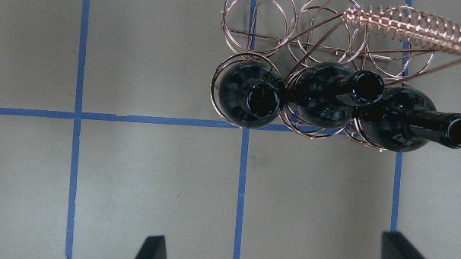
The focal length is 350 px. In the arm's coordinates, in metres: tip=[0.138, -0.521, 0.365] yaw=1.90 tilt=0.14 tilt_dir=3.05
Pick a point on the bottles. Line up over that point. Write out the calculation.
Bottles: at (334, 92)
Where the gripper would land: (240, 160)
Gap right in the picture ≈ 0.081 m
Gap up in the picture ≈ 0.082 m
Picture right, in the arm's axes = (cos(yaw), sin(yaw)) = (cos(1.90), sin(1.90)) = (-0.323, 0.946)
Picture up, in the arm's axes = (-sin(yaw), cos(yaw)) = (-0.946, -0.323)
Move = gap right · picture right + gap up · picture up = 0.081 · (-0.323, 0.946) + 0.082 · (-0.946, -0.323) = (-0.104, 0.050) m
Target = tip + move = (0.138, -0.521) + (-0.104, 0.050) = (0.034, -0.471) m
Distance to move = √((-0.104)² + 0.050²) = 0.115 m
Lined up to begin with (within 0.02 m)? 0.115 ≥ 0.02, so no
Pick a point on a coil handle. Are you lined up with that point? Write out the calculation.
Coil handle: at (414, 29)
Where the gripper would land: (240, 160)
Gap right in the picture ≈ 0.092 m
Gap up in the picture ≈ 0.108 m
Picture right, in the arm's axes = (cos(yaw), sin(yaw)) = (cos(1.90), sin(1.90)) = (-0.323, 0.946)
Picture up, in the arm's axes = (-sin(yaw), cos(yaw)) = (-0.946, -0.323)
Move = gap right · picture right + gap up · picture up = 0.092 · (-0.323, 0.946) + 0.108 · (-0.946, -0.323) = (-0.132, 0.052) m
Target = tip + move = (0.138, -0.521) + (-0.132, 0.052) = (0.006, -0.469) m
Distance to move = √((-0.132)² + 0.052²) = 0.142 m
Lined up (within 0.02 m)? 0.142 ≥ 0.02, so no
